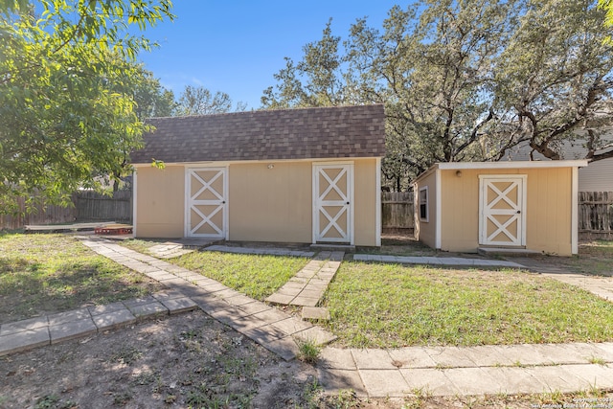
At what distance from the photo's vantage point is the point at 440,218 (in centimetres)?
734

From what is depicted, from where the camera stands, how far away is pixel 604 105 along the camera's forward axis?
29.5 feet

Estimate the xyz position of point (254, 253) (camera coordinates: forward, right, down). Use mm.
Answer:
(6359, -1232, 1152)

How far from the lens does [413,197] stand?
1115 centimetres

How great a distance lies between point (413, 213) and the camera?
36.5 feet

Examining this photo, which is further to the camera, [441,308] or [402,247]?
[402,247]

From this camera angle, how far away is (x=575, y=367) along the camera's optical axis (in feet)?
6.94

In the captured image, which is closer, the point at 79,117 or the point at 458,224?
the point at 79,117

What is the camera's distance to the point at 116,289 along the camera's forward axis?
11.9ft

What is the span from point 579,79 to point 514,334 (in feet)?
33.3

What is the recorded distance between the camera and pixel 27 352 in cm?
223

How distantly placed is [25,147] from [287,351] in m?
4.39

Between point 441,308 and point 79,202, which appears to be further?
point 79,202

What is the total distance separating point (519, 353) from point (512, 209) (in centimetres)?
595

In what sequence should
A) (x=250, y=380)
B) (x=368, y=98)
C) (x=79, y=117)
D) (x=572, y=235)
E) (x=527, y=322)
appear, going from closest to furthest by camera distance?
(x=250, y=380) → (x=527, y=322) → (x=79, y=117) → (x=572, y=235) → (x=368, y=98)

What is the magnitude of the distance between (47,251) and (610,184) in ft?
76.7

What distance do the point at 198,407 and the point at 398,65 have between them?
12.5 metres

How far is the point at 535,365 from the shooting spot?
2146mm

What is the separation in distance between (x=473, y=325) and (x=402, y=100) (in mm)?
10511

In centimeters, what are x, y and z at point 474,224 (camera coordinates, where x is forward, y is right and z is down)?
(715, 446, 53)

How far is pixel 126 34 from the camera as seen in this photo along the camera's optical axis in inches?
138

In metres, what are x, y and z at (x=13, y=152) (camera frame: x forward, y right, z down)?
(3.67, -3.99, -0.70)

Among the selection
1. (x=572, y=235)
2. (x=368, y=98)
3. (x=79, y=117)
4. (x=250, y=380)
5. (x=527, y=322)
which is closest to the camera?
(x=250, y=380)
